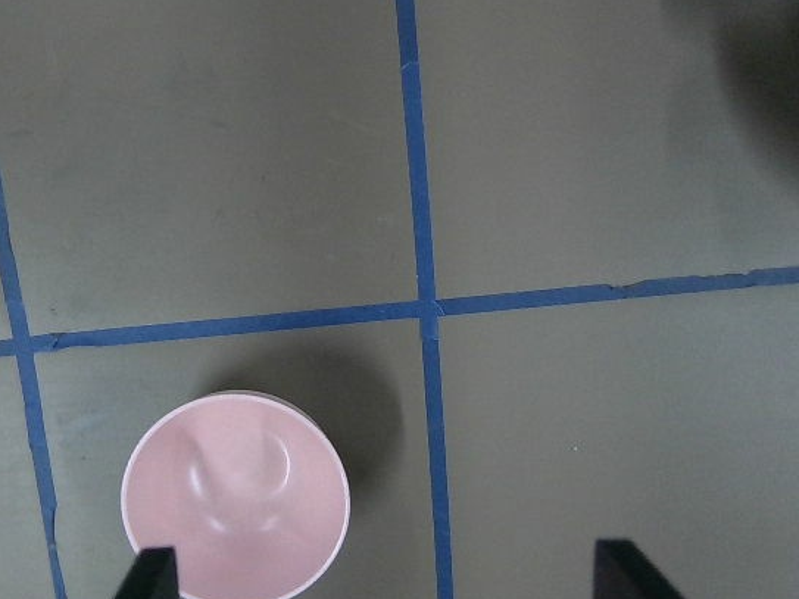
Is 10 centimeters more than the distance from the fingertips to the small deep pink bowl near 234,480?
Nope.

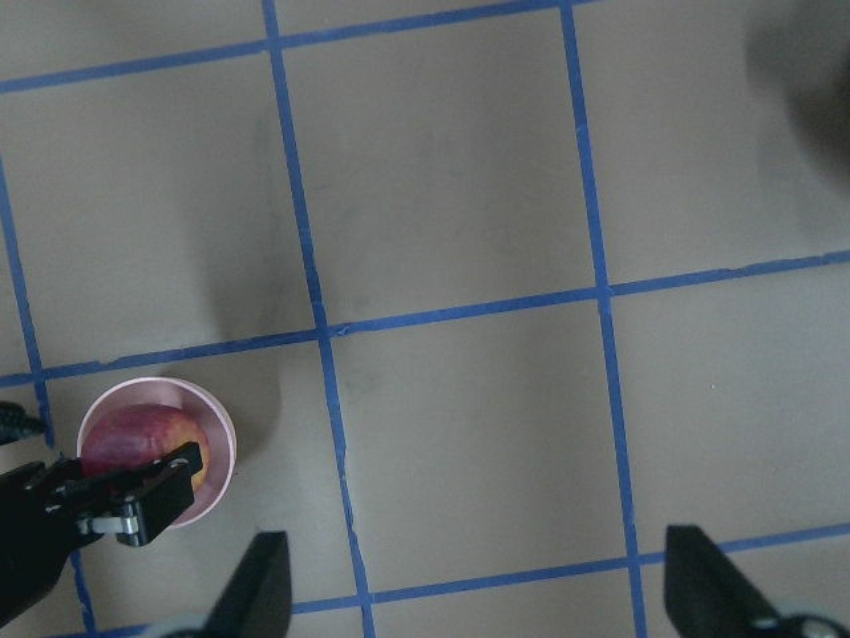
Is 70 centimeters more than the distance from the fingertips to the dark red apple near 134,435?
Yep.

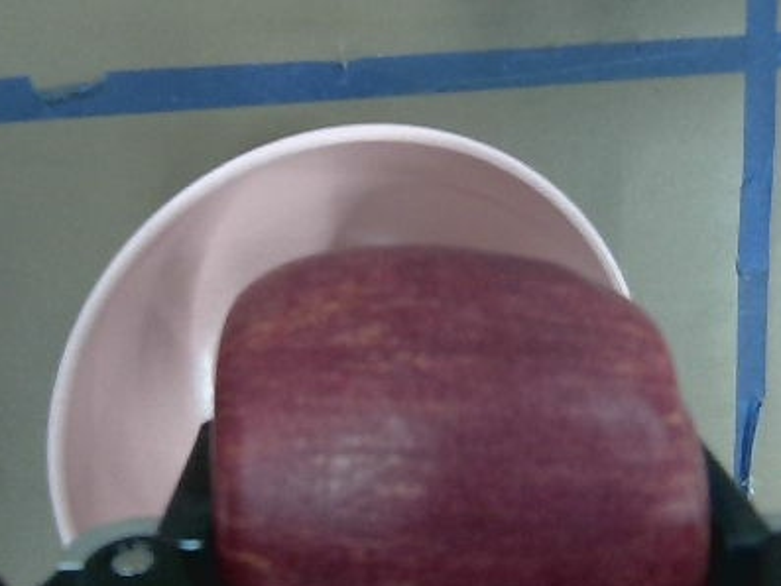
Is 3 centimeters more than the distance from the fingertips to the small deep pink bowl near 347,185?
Nope.

